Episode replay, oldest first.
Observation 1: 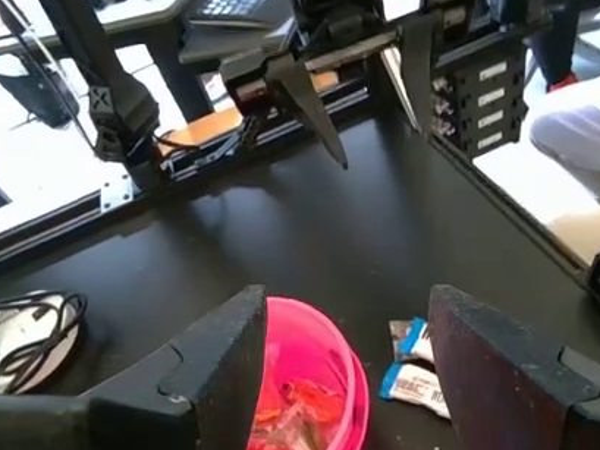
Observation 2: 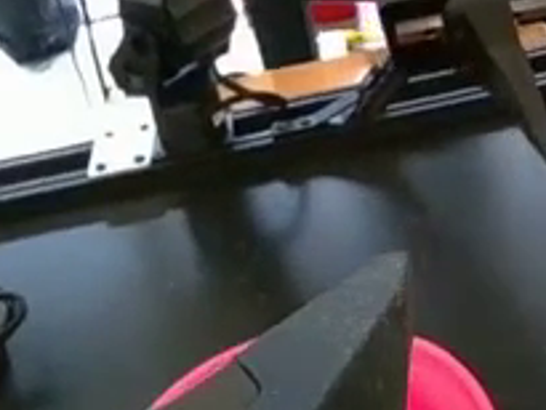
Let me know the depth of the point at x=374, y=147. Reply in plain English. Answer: I'd say 71.0 centimetres.
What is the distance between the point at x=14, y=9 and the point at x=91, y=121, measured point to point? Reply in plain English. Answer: About 249.4 centimetres apart.
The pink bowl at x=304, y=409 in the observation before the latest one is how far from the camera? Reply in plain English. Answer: Depth: 38.8 centimetres.
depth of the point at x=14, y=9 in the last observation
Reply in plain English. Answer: I'd estimate 316.0 centimetres.
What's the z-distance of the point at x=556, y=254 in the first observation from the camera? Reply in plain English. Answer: Roughly 45.4 centimetres from the viewpoint.
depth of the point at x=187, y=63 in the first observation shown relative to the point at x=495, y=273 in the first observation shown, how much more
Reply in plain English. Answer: Around 42.6 centimetres, I think.
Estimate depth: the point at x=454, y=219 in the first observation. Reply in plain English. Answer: I'd estimate 51.9 centimetres.
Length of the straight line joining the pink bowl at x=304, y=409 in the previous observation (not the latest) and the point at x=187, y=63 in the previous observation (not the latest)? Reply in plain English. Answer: Around 70.6 centimetres.
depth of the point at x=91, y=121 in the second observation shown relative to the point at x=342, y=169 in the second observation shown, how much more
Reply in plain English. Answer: The point at x=91, y=121 in the second observation shown is 14.9 centimetres farther back.
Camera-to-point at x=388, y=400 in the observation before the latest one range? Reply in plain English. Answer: Approximately 40.1 centimetres.
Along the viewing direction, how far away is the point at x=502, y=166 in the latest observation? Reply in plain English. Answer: It's 64.8 centimetres away.
